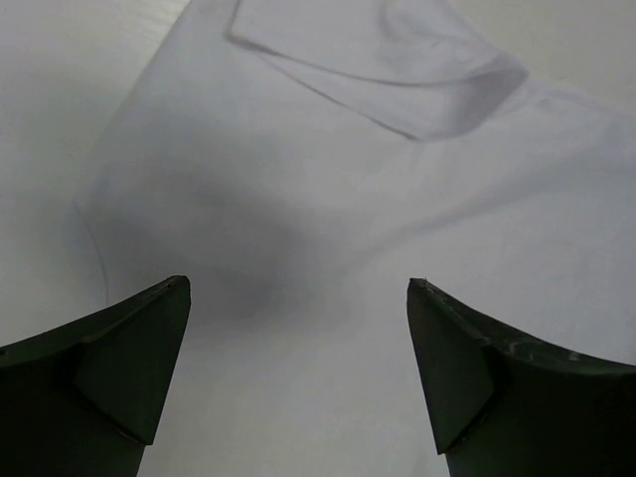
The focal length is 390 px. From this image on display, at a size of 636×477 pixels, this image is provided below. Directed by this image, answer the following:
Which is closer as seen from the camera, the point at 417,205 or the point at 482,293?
the point at 417,205

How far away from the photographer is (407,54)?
21.1 centimetres

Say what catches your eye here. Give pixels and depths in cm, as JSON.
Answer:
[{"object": "turned-over sleeve", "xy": [379, 70], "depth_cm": 21.1}]

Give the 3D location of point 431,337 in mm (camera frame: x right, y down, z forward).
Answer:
(37, 29, 118)

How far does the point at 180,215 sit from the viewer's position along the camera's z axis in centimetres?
21.5

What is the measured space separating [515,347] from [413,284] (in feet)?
0.20

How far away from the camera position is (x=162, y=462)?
271mm

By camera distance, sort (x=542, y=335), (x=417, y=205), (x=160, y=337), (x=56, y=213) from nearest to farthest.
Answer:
(x=160, y=337), (x=56, y=213), (x=417, y=205), (x=542, y=335)

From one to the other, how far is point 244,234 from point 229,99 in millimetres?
73

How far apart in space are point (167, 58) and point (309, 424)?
255 mm

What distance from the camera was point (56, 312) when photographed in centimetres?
21.9

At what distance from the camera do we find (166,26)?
183 millimetres

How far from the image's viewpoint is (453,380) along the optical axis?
0.10 metres

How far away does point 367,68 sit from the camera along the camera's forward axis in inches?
8.24

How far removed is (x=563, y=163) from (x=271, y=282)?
0.684 ft

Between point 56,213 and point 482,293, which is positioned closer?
point 56,213

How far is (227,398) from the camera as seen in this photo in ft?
0.86

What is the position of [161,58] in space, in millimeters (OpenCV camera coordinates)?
(-72, -89, 187)
